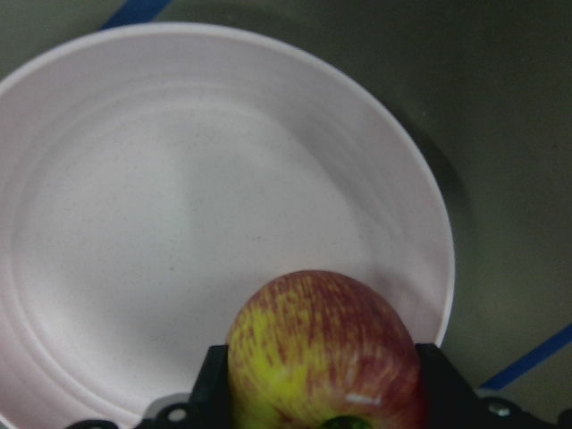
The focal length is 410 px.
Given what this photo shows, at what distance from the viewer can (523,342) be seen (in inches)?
8.17

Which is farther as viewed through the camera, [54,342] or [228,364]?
[54,342]

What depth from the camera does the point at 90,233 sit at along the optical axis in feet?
0.551

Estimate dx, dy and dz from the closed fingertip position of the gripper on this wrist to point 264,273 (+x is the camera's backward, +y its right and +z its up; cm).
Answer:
(-2.0, -2.3, 3.2)

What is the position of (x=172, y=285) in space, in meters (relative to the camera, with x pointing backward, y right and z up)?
(-0.179, -0.051, -0.031)

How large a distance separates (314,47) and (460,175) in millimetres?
81

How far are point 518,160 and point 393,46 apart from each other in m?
0.073

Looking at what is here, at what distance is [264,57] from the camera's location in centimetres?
13.3

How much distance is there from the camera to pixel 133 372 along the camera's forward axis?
0.191 meters

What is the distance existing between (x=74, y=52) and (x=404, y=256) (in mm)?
140

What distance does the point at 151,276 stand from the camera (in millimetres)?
176

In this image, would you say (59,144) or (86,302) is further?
(86,302)

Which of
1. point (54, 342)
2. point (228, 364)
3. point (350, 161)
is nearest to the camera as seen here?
point (228, 364)

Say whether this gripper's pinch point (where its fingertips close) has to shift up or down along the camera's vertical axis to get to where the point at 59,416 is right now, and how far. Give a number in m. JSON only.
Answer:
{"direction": "down", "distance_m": 0.031}

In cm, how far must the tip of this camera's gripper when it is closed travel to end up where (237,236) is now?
6.1

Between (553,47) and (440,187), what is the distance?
68 millimetres

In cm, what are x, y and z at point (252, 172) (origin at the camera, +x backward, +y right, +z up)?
(-16.5, -1.5, 1.6)

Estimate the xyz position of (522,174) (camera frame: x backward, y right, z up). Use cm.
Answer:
(-17.7, 10.0, 1.7)

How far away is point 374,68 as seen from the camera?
0.158 m

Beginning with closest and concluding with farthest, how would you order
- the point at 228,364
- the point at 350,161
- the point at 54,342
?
the point at 228,364
the point at 350,161
the point at 54,342

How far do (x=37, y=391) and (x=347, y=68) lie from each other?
0.187 m

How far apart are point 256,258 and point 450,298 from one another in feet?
0.263

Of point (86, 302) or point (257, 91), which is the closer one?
point (257, 91)

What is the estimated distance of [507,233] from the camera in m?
0.186

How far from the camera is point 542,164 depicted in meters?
0.176

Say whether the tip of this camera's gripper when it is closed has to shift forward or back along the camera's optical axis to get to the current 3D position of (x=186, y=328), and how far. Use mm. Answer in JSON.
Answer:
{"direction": "forward", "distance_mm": 25}

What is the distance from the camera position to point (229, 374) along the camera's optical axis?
13.6cm
